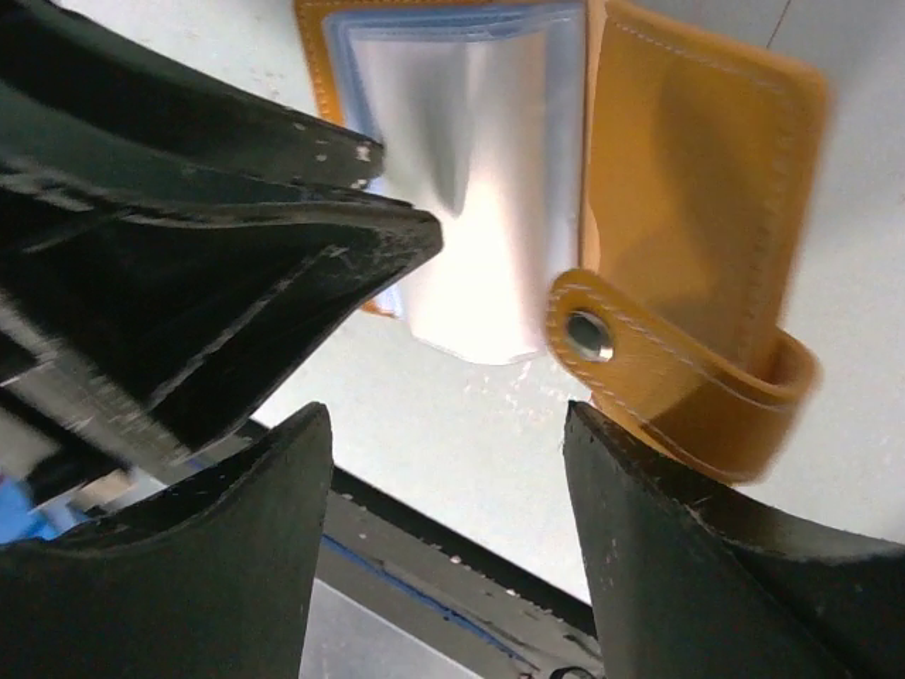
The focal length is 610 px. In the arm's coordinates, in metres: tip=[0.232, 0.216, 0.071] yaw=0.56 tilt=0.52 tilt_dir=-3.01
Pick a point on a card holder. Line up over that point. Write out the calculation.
Card holder: at (707, 113)
Going straight down, the gripper lands at: (525, 305)
Offset right in the picture ≈ 0.039 m
Offset up in the picture ≈ 0.069 m
Picture right, in the arm's axes = (cos(yaw), sin(yaw)) = (cos(0.56), sin(0.56)) = (0.847, 0.531)
Picture up, in the arm's axes = (-sin(yaw), cos(yaw)) = (-0.531, 0.847)
Move = offset right × picture right + offset up × picture up = 0.039 × (0.847, 0.531) + 0.069 × (-0.531, 0.847) = (-0.004, 0.079) m
Goal = tip + move = (0.232, 0.216) + (-0.004, 0.079) = (0.228, 0.295) m
Distance to move = √((-0.004)² + 0.079²) = 0.079 m
Lined up before the move (within 0.02 m)? 0.079 ≥ 0.02, so no
